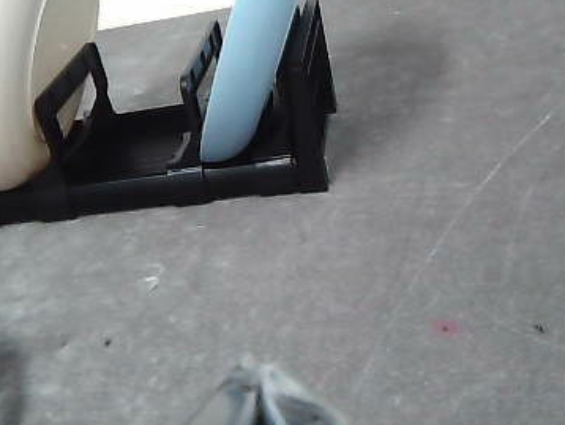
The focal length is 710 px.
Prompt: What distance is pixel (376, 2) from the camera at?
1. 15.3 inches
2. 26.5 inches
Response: 2. 26.5 inches

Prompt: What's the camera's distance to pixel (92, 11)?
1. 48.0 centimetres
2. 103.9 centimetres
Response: 1. 48.0 centimetres

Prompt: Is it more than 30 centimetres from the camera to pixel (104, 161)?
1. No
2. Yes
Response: 2. Yes

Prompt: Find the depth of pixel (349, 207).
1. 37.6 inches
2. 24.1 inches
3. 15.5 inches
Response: 3. 15.5 inches

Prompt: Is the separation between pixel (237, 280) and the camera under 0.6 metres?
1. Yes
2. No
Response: 1. Yes

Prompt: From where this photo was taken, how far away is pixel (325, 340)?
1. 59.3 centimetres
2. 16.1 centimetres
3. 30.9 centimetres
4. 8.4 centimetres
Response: 3. 30.9 centimetres

